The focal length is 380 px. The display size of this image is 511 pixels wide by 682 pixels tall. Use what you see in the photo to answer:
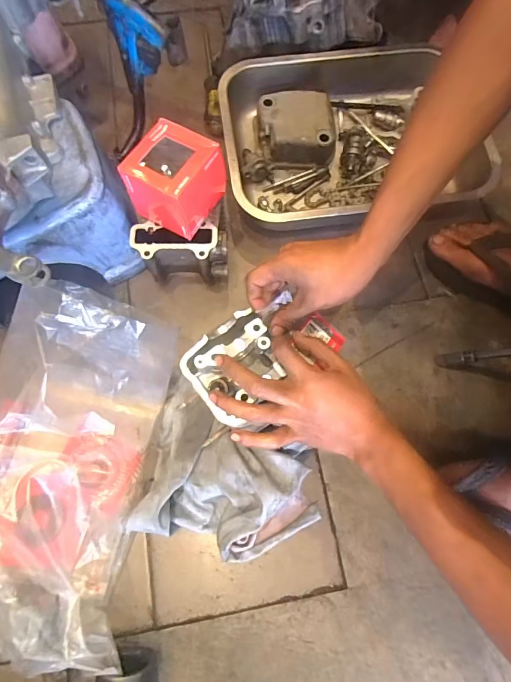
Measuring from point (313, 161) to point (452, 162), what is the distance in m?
0.28

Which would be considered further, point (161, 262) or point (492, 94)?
point (161, 262)

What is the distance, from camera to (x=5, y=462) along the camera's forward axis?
0.34 meters

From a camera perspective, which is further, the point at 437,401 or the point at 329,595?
the point at 437,401

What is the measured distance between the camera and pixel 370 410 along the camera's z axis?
1.166 ft

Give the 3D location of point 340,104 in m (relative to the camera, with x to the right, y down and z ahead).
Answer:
(0.132, -0.369, 0.584)

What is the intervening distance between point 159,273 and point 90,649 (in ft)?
1.24

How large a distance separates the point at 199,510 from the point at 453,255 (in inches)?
17.27

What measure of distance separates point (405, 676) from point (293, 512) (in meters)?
0.19

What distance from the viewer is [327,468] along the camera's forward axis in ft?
1.51

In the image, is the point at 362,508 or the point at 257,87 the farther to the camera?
the point at 257,87

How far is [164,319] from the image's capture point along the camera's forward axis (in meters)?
0.49

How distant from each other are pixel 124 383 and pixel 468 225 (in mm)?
483

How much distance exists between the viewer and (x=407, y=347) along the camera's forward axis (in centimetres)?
49.3

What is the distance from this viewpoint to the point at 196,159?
38.0 cm

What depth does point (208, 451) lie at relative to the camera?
42.8cm

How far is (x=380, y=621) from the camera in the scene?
16.28 inches

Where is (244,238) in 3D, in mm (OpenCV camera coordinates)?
(-15, -146, 536)

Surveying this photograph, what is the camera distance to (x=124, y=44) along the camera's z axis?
1.541ft

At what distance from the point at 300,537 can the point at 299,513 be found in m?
0.03

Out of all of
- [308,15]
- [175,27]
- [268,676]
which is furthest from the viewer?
[308,15]

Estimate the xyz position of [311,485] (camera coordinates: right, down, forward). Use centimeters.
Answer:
(6.4, 16.6, 45.3)

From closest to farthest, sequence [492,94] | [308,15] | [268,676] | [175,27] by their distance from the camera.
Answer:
[492,94]
[268,676]
[175,27]
[308,15]
